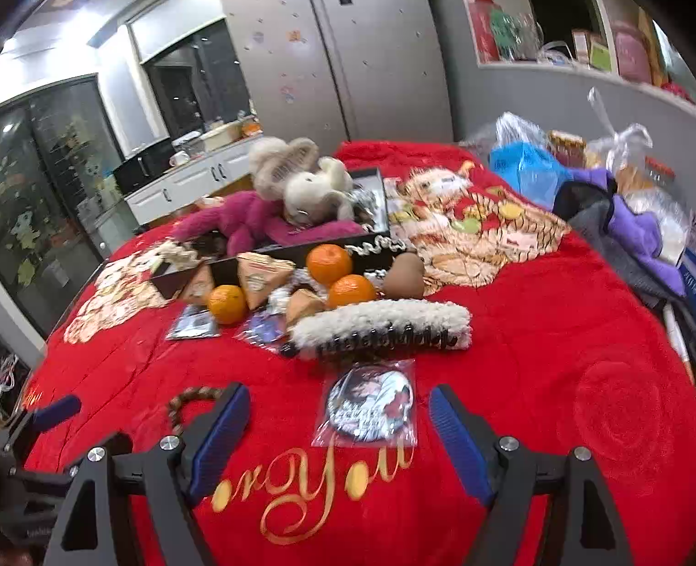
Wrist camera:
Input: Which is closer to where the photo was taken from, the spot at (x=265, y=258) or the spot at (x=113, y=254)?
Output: The spot at (x=265, y=258).
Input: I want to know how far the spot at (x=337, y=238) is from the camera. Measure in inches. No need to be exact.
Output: 10 inches.
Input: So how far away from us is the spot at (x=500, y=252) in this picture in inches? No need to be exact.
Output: 10 inches.
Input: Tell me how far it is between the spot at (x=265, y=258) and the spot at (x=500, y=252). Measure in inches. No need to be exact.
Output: 9 inches.
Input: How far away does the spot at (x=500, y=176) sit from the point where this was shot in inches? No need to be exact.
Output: 14 inches.
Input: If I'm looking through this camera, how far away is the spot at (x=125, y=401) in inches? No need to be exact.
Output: 8 inches.
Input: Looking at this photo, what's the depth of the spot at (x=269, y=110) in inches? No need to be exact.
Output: 43 inches.
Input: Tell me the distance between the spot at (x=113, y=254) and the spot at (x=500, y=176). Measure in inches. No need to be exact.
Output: 36 inches.
